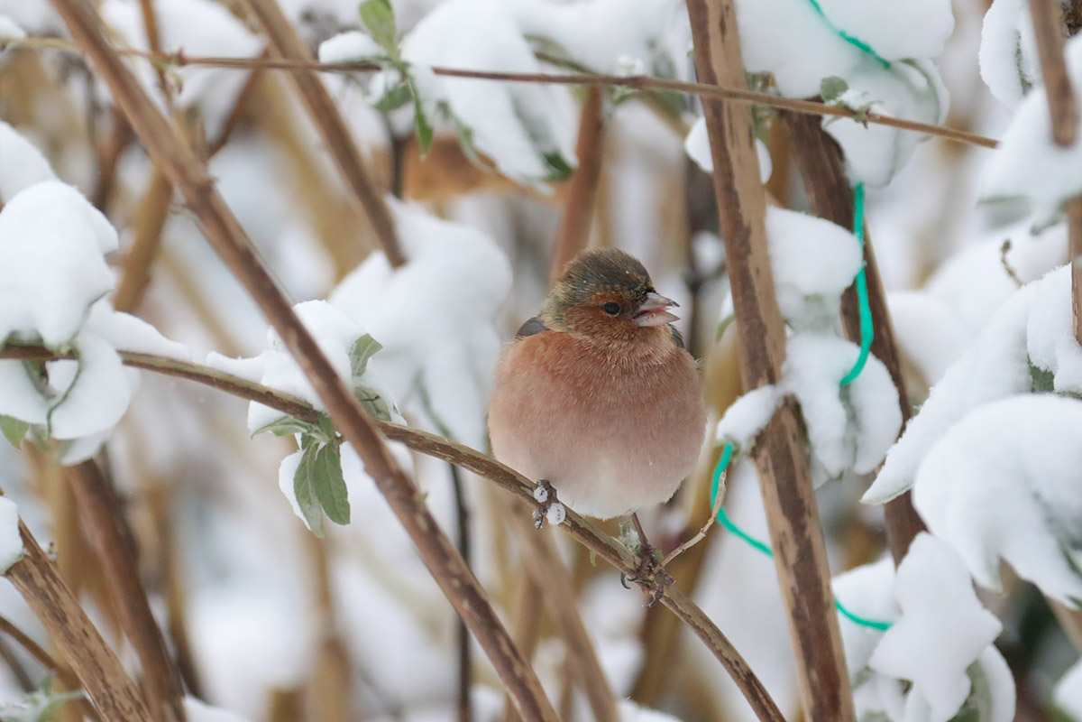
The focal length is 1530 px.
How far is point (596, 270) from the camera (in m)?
0.50
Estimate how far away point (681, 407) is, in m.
0.47
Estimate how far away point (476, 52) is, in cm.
42.3
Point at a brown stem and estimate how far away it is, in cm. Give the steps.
Location: (561, 76)
Edge pixels: (15, 45), (992, 144)
Apparent span = sqrt((992 - 15)^2 + (144 - 45)^2) = 982 px
Actual span ≈ 22.9 cm
Depth = focal length * actual span / apparent span = 1530 * 22.9 / 982 = 35.7 cm
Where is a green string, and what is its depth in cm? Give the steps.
Location: (844, 381)
Edge pixels: (770, 554), (813, 0)
Apparent span = sqrt((813 - 770)^2 + (554 - 0)^2) = 556 px
Actual span ≈ 14.4 cm
Depth = focal length * actual span / apparent span = 1530 * 14.4 / 556 = 39.6 cm
